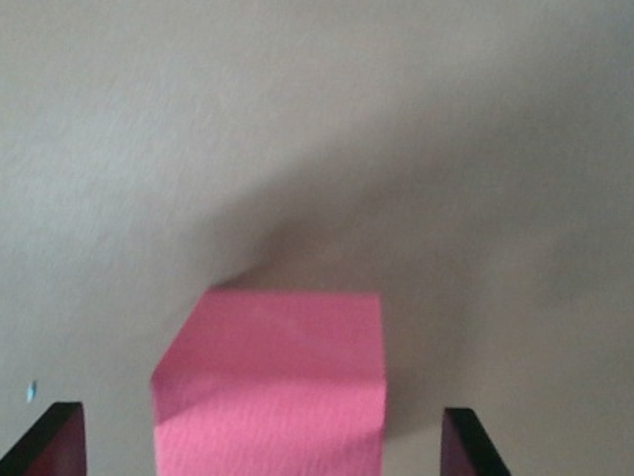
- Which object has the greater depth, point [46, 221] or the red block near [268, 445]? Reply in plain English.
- Point [46, 221], it's more distant.
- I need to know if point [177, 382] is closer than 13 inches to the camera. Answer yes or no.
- yes
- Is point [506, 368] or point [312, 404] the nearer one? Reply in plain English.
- It's point [312, 404].
